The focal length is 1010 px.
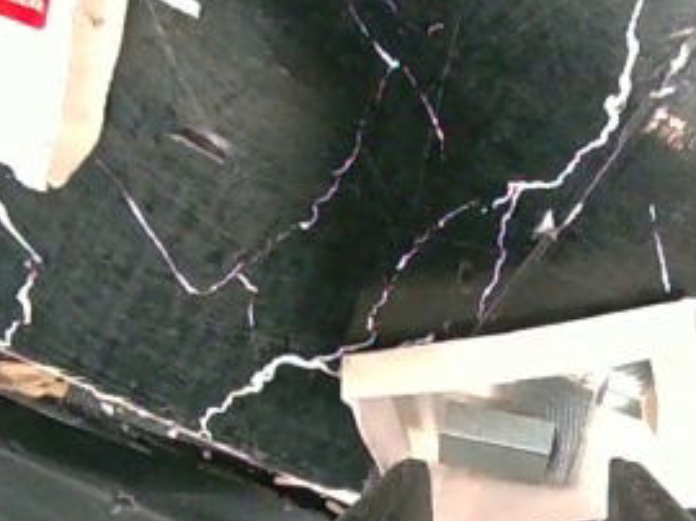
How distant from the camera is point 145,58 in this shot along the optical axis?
141 mm

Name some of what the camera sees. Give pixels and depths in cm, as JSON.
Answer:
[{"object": "small white tray", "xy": [540, 403], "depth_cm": 15.0}]

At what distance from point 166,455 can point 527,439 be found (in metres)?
0.067

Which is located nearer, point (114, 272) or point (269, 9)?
point (269, 9)

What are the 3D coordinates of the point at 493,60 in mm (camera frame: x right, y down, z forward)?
(19, -26, 135)

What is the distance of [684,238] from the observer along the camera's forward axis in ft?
0.471

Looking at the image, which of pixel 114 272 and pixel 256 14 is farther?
pixel 114 272

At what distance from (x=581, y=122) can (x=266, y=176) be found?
0.044m

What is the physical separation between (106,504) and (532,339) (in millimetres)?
85

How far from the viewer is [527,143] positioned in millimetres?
140

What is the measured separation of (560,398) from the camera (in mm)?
150

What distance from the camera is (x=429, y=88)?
13.8 cm

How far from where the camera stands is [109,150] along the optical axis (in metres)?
0.148

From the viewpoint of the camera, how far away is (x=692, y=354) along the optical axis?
0.467 feet

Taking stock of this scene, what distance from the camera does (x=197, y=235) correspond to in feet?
0.502

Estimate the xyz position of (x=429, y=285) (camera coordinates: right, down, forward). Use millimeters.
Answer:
(12, 4, 152)

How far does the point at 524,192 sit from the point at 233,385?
0.056m
